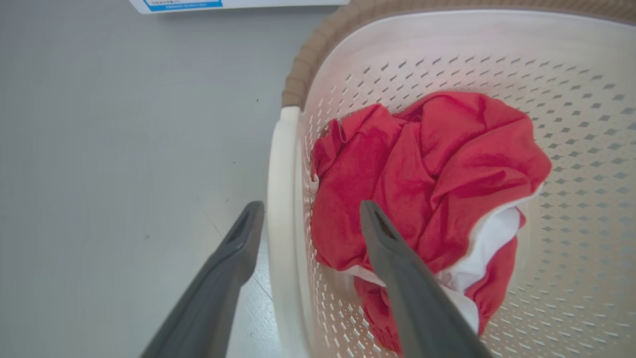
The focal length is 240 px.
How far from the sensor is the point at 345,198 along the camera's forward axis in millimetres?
209

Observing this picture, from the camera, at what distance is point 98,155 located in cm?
24.2

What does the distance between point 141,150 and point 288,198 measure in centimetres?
23.0

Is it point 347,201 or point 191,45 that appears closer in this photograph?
point 347,201

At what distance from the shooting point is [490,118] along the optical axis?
0.184 meters

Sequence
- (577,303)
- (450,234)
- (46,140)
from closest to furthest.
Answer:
(450,234) < (577,303) < (46,140)

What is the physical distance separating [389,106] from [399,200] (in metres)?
0.088

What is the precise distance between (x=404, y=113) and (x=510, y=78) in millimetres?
84

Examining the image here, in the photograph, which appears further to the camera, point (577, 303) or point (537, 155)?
point (577, 303)

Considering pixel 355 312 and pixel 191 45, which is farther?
pixel 191 45

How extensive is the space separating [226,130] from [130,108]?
0.337 ft

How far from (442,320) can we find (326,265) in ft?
0.538

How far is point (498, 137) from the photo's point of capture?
17.1 centimetres

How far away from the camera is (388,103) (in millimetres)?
219

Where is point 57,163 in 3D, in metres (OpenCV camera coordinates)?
(-0.266, -0.009, 0.240)

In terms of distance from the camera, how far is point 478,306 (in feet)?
0.529

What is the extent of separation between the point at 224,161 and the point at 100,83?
158mm

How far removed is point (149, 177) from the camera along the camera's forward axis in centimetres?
24.3

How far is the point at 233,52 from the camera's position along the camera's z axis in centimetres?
25.8

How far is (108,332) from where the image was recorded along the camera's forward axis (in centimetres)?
22.8

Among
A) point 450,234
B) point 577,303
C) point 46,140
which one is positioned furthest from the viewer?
point 46,140

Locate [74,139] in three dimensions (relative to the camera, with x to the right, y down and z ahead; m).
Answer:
(-0.250, -0.034, 0.243)

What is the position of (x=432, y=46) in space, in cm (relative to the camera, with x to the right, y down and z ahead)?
(7.8, -8.4, 15.9)
